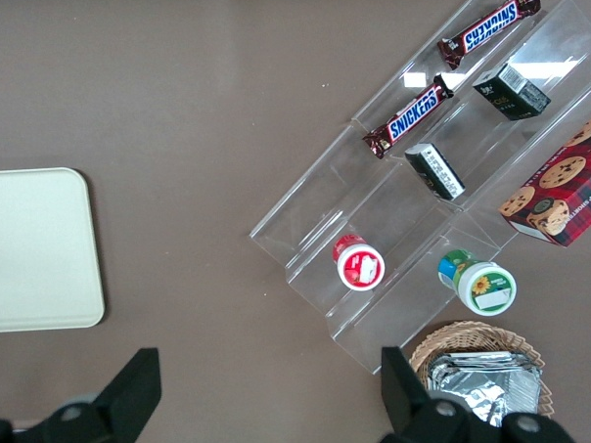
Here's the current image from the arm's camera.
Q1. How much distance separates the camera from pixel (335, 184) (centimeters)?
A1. 58.5 cm

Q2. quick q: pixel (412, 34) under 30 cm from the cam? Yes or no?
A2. no

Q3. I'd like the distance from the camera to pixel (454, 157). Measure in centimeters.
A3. 57.1 cm

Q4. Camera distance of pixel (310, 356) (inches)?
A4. 24.9 in

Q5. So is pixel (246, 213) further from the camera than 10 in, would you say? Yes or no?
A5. yes

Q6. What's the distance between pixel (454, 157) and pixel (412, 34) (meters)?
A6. 0.186 m

